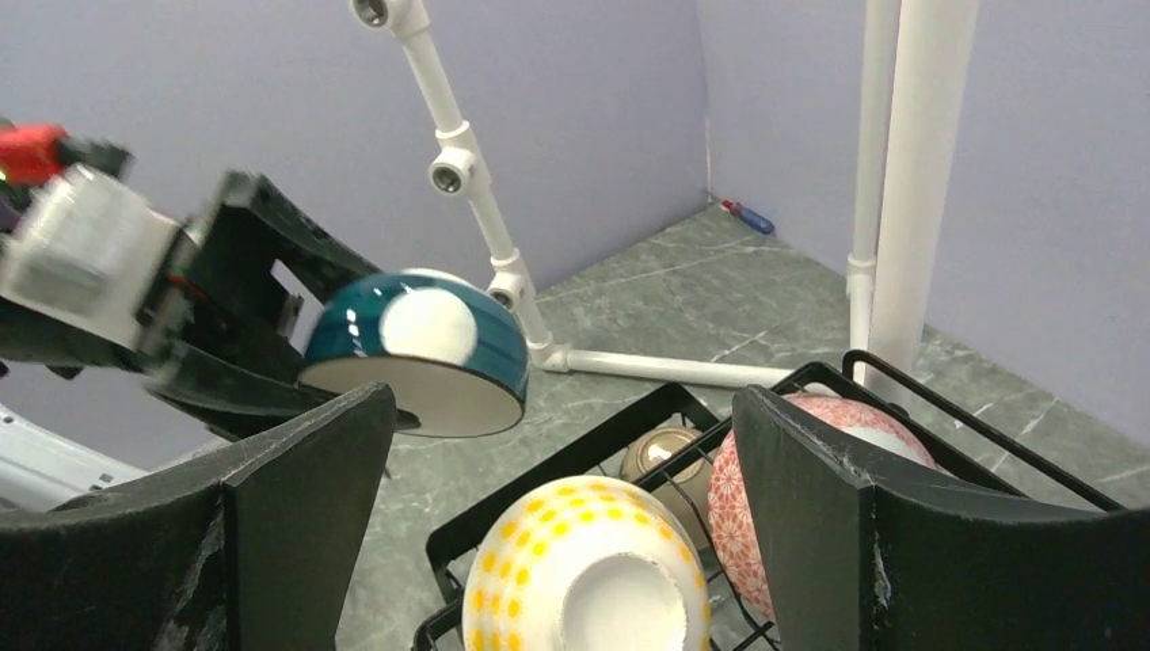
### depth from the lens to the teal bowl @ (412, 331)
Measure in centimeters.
25.8

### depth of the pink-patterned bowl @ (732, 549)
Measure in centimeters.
26.7

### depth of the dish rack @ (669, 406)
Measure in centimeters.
60.8

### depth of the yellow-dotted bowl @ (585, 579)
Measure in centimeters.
23.2

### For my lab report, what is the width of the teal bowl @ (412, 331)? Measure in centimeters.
7.1

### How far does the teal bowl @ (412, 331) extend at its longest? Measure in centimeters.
10.2

